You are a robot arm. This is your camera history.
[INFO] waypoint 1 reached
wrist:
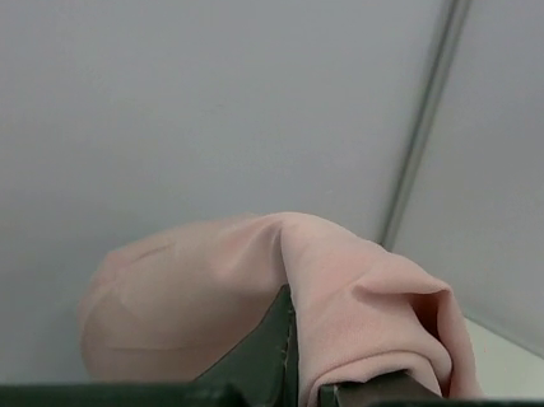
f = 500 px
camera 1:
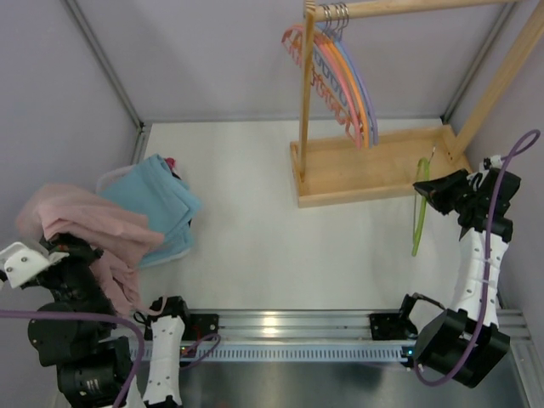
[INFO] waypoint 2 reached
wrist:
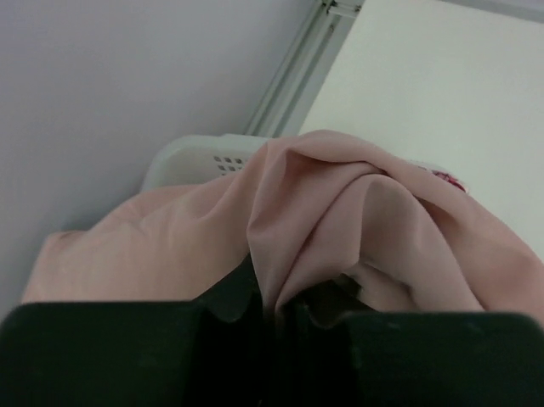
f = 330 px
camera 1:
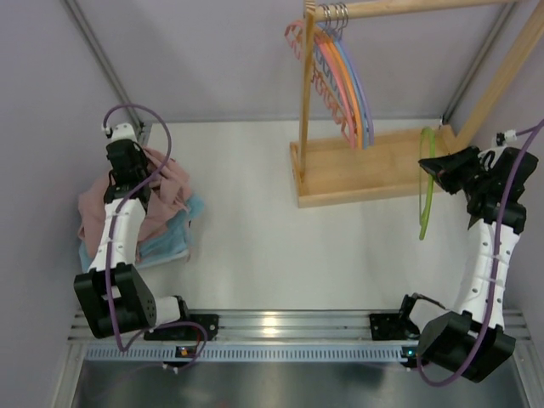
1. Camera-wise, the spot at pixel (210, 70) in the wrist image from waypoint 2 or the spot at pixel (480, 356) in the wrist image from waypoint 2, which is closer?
the spot at pixel (480, 356) in the wrist image from waypoint 2
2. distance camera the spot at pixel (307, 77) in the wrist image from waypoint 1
~50.9 centimetres
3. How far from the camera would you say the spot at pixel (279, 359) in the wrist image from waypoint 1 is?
~8.6 centimetres
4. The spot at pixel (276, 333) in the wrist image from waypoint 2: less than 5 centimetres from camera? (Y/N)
N
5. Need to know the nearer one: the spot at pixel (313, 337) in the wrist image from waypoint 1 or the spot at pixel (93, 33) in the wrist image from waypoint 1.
the spot at pixel (313, 337) in the wrist image from waypoint 1
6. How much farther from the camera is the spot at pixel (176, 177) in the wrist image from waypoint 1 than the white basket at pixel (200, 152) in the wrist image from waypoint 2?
11.9 centimetres
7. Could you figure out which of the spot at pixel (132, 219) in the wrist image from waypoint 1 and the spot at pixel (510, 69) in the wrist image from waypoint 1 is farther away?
the spot at pixel (510, 69) in the wrist image from waypoint 1
